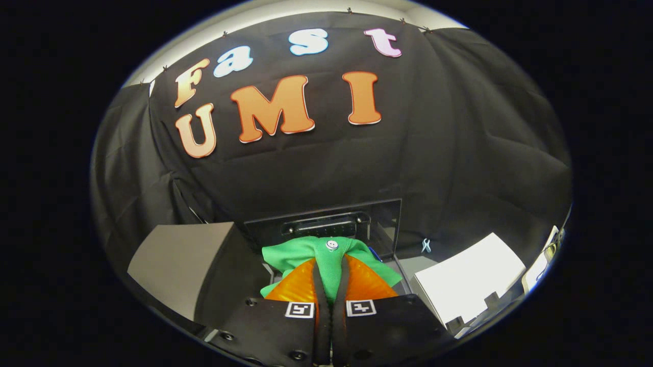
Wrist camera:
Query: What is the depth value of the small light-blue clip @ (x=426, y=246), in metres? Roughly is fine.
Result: 1.12
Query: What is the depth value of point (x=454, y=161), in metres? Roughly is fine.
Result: 0.81
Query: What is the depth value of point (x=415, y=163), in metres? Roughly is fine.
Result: 0.85
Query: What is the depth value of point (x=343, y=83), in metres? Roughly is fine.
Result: 0.63
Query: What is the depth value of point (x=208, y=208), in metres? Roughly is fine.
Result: 1.01
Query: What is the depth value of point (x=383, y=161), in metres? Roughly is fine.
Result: 0.84
